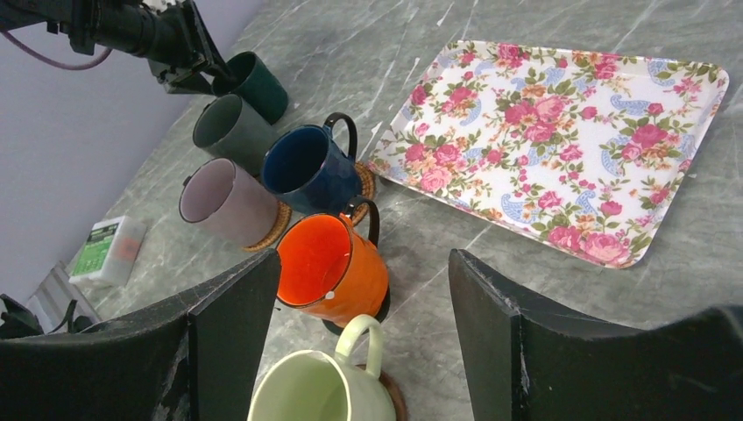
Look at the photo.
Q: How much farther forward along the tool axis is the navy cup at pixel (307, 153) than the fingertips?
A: Still 0.257 m.
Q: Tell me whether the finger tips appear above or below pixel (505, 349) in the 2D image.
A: The finger tips appear above pixel (505, 349) in the 2D image.
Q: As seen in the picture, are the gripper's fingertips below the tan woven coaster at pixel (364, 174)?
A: Yes.
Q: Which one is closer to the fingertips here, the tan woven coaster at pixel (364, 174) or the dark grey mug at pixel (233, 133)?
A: Looks like the tan woven coaster.
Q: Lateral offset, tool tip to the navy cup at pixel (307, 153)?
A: For the navy cup at pixel (307, 153): 0.078 m to the left.
